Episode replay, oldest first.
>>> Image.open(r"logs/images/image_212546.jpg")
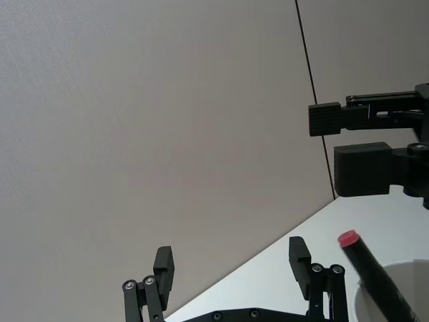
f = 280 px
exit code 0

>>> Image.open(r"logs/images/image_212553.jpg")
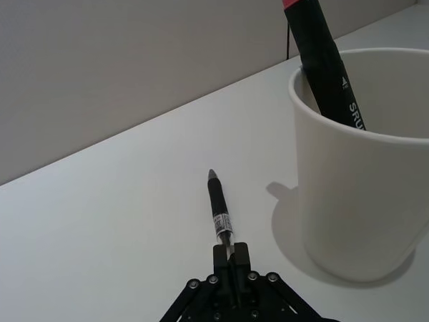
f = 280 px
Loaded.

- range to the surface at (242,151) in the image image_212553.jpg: 0.30 metres
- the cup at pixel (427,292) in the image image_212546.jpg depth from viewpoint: 0.19 metres
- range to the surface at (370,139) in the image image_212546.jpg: 0.54 metres
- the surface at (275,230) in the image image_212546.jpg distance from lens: 0.45 metres
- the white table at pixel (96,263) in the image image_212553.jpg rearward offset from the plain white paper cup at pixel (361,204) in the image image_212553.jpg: 0.09 metres
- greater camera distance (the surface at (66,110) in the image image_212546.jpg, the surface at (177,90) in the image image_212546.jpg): the surface at (177,90) in the image image_212546.jpg
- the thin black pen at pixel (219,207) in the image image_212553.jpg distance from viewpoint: 0.22 metres
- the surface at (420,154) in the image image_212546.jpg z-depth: 0.10 metres
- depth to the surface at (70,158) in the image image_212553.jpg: 0.31 metres
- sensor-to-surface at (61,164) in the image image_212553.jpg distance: 0.31 metres
